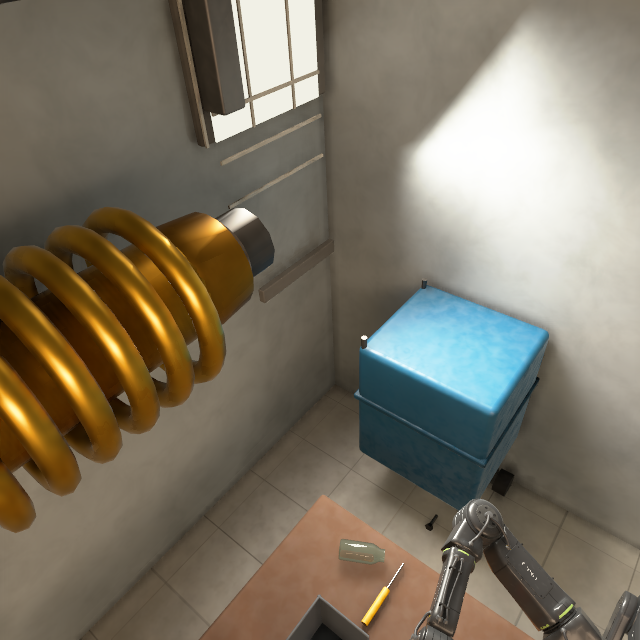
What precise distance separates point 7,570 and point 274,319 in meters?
1.262

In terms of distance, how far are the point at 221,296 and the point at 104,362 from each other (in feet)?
0.949

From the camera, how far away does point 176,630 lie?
200.3cm

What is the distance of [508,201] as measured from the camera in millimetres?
1687

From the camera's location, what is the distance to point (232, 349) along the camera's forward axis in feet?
6.789

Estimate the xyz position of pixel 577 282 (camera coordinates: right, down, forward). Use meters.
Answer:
(0.843, -0.123, 1.687)

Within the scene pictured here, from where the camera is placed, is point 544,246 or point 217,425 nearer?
point 544,246

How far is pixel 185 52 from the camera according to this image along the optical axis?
4.495 feet

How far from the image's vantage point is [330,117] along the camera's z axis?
6.415 ft

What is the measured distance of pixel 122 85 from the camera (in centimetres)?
130.3

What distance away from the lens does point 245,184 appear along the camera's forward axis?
1.778m

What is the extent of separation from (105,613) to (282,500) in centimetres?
83.3

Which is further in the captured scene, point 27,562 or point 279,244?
point 279,244

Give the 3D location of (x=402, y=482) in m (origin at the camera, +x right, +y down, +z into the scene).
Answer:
(0.391, 0.771, 2.446)

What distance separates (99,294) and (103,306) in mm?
116

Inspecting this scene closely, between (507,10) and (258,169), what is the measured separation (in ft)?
2.904

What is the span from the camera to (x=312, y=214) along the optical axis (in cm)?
215.4

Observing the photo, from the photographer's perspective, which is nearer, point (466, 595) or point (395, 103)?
point (466, 595)

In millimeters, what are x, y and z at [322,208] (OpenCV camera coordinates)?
(11, -475, 2195)

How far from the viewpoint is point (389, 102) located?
5.790 feet

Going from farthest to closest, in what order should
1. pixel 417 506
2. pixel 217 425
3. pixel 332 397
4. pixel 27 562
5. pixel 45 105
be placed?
pixel 332 397, pixel 417 506, pixel 217 425, pixel 27 562, pixel 45 105

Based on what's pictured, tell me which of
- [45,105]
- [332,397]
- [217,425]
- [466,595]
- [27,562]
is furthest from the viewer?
[332,397]

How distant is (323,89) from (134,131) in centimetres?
77.5
